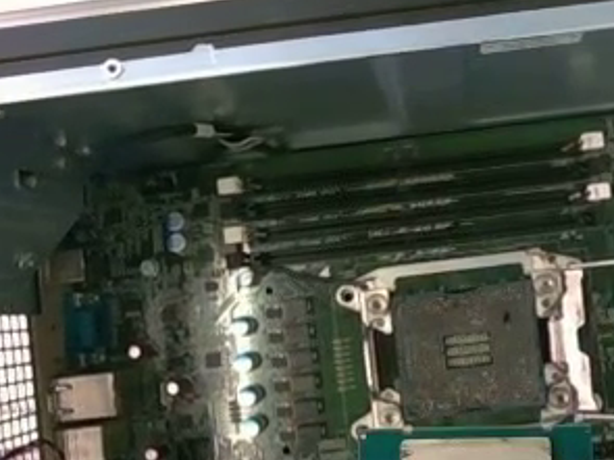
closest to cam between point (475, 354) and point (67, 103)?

Point (67, 103)

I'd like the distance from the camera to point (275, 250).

About 350mm

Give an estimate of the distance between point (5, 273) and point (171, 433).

About 100mm

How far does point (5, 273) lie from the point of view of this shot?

About 298mm

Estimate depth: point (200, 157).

About 349mm

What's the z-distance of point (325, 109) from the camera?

About 308mm

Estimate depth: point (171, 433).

About 353mm

